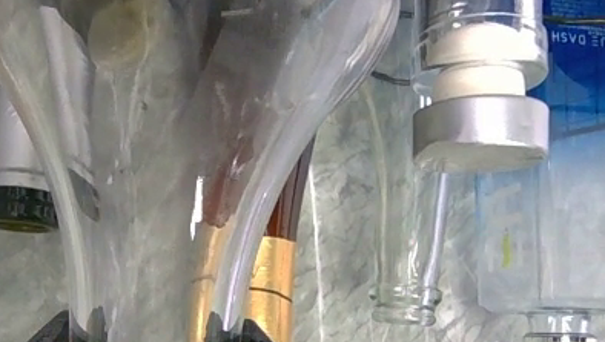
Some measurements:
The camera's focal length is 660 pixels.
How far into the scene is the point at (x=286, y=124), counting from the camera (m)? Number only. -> 0.125
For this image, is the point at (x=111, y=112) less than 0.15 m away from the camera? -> yes
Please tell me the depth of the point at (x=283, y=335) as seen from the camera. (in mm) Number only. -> 248
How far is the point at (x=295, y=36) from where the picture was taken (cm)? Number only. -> 12.4
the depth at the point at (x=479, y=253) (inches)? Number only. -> 15.3
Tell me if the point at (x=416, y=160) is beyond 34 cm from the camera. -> no
